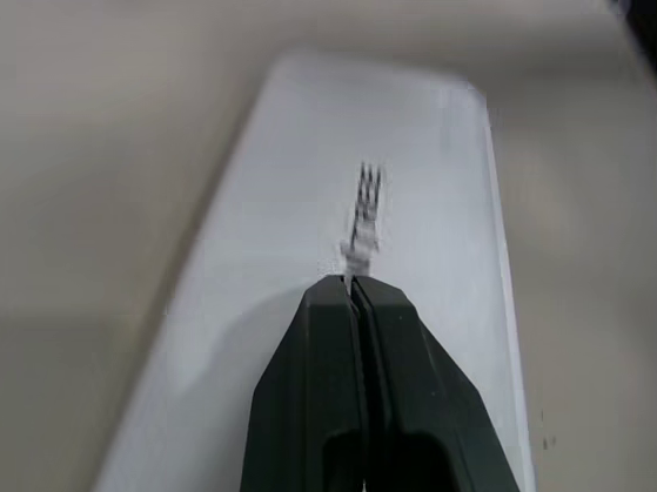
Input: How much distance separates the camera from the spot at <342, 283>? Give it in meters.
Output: Approx. 0.089 metres
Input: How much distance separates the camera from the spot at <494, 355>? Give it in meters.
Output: Approx. 0.107 metres
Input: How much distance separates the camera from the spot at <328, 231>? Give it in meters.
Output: Approx. 0.117 metres
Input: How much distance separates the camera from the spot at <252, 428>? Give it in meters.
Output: Approx. 0.061 metres
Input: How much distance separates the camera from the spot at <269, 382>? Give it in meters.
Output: Approx. 0.064 metres
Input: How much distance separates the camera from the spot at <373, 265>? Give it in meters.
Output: Approx. 0.111 metres
